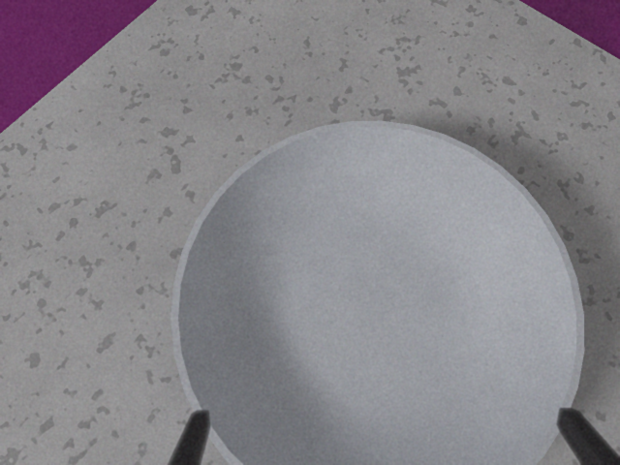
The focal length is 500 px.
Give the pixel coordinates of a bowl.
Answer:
(377, 306)

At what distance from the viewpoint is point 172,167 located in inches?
10.11

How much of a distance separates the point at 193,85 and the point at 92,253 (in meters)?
0.104

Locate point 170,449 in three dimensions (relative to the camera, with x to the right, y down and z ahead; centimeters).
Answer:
(-5.9, 9.3, 21.3)

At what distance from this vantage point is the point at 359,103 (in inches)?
10.53

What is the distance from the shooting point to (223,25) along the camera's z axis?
28.6 cm

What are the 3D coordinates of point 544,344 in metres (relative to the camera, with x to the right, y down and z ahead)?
(0.095, 0.045, 0.202)

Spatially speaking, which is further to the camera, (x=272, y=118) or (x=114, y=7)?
(x=114, y=7)

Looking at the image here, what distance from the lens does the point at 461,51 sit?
0.277 metres

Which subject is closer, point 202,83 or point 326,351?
point 326,351

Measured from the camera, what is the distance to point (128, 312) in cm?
23.3

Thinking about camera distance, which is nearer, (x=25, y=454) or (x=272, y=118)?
(x=25, y=454)

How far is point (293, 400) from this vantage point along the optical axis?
212mm

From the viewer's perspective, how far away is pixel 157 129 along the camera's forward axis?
264 millimetres

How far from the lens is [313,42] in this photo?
0.281m

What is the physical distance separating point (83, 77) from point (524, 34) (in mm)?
248

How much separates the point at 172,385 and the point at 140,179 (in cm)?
10.4
